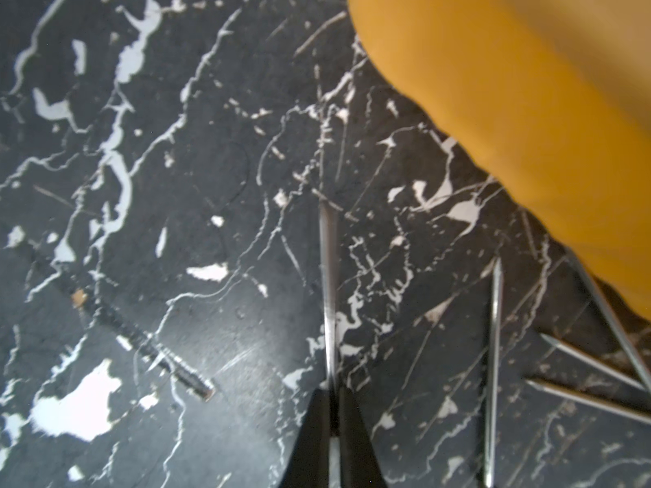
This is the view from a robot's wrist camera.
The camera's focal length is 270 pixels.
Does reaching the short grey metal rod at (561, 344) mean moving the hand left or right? right
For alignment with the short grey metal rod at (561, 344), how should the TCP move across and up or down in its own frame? 2.9 inches right and 0.8 inches up
